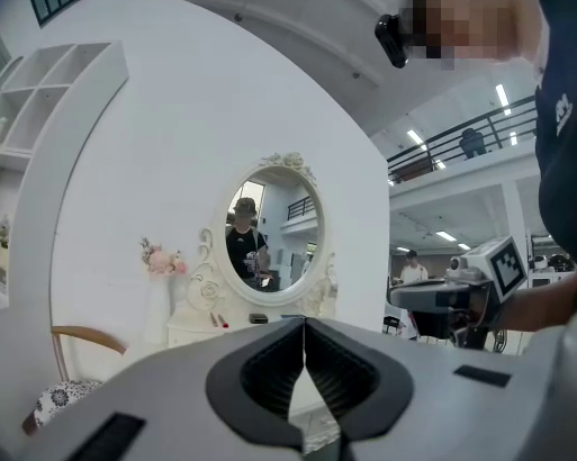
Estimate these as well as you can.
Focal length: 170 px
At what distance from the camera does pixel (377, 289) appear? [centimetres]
The distance from the camera to pixel (377, 289) is 100.7 centimetres.
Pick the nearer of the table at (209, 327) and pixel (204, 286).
Between the table at (209, 327) and pixel (204, 286), the one more in the foreground is the table at (209, 327).
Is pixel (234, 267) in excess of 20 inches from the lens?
yes
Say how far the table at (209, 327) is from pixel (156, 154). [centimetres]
The table at (209, 327) and pixel (156, 154) sit about 68.4 centimetres from each other.
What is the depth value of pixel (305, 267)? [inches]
In this image, the depth of pixel (305, 267) is roughly 32.4 inches.
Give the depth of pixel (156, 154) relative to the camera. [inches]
Pixel (156, 154) lies at roughly 22.7 inches from the camera.
